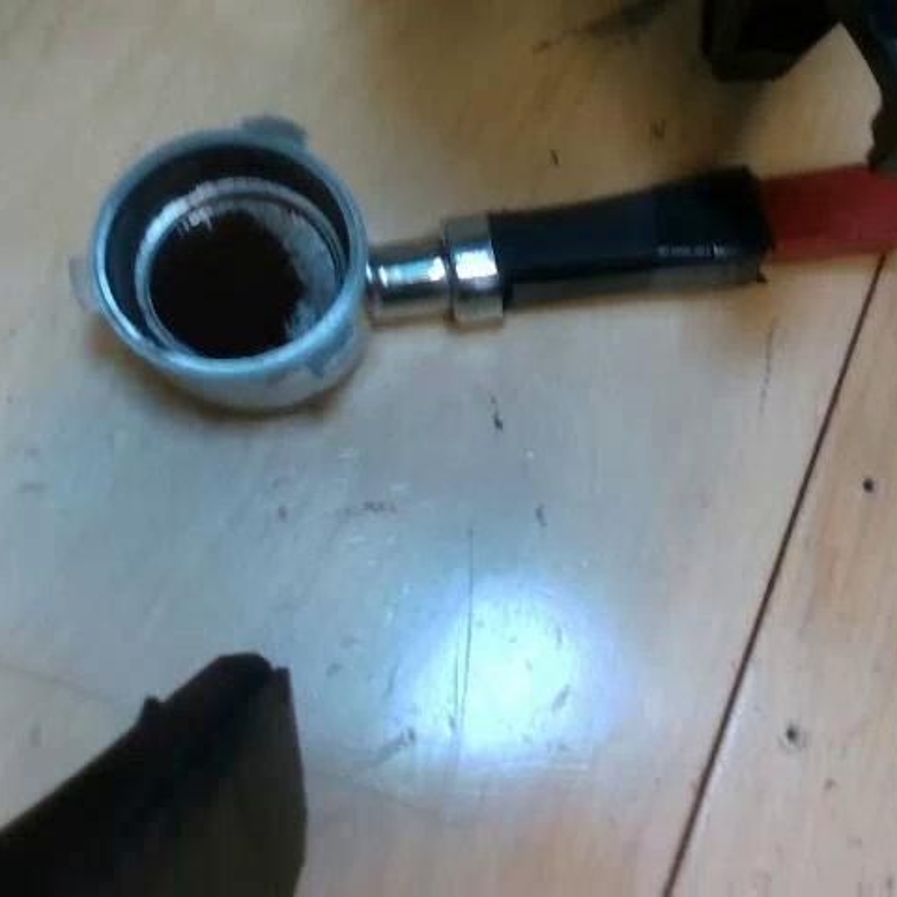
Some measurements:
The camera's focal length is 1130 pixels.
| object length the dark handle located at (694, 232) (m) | 0.071 |
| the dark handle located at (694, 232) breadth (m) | 0.023 |
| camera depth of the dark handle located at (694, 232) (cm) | 29.0 |
